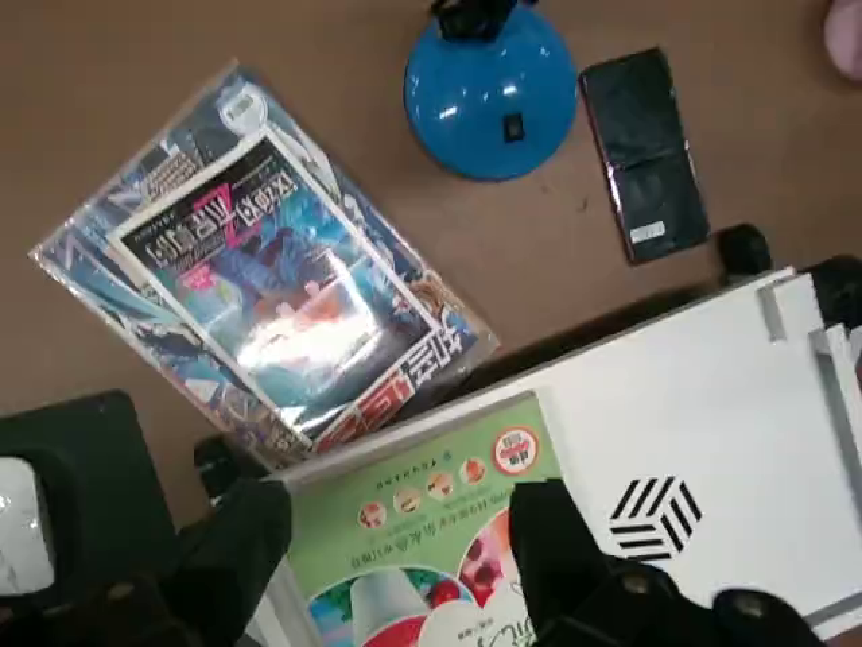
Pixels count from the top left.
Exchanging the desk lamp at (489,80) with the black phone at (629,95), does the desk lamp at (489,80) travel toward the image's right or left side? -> Right
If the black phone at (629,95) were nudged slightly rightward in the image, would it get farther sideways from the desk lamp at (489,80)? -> Yes
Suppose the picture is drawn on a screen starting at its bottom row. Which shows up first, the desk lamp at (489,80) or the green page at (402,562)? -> The green page
